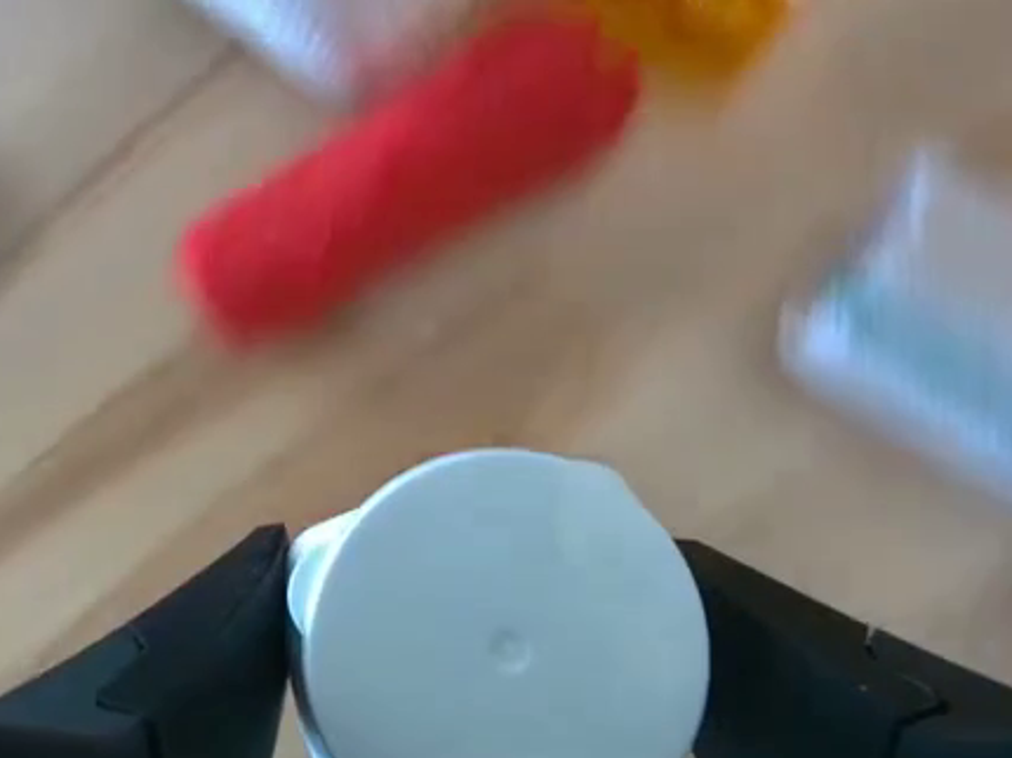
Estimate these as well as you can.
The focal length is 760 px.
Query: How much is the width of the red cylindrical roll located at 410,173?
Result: 0.037 m
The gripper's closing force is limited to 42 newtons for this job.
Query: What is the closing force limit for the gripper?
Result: The closing force limit is 42 newtons.
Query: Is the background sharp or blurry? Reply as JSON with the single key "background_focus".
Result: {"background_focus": "blurry"}
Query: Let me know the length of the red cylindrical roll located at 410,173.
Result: 0.119 m
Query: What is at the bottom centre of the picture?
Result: It is a round, white, lid-like object held between two dark gripper fingers.
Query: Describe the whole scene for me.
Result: A gripper is working above a wooden surface with several items spread across it. The view includes a mix of red, orange-yellow, white and shiny objects, along with the gripper's dark fingers.
